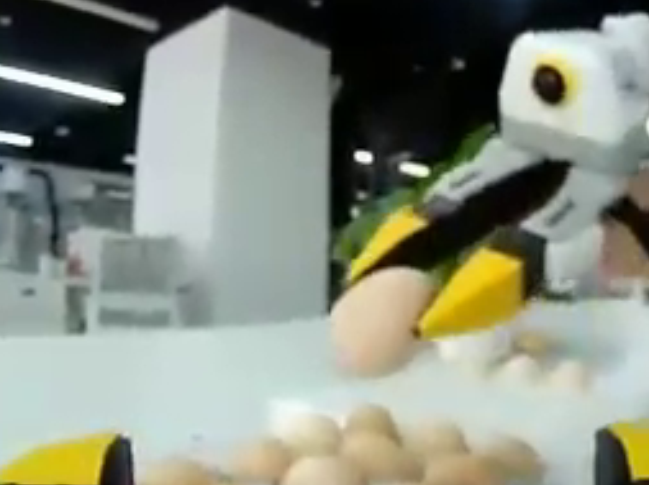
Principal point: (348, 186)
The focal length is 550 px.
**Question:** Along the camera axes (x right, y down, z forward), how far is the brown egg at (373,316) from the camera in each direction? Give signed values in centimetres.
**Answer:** (0.8, 5.4, 21.8)

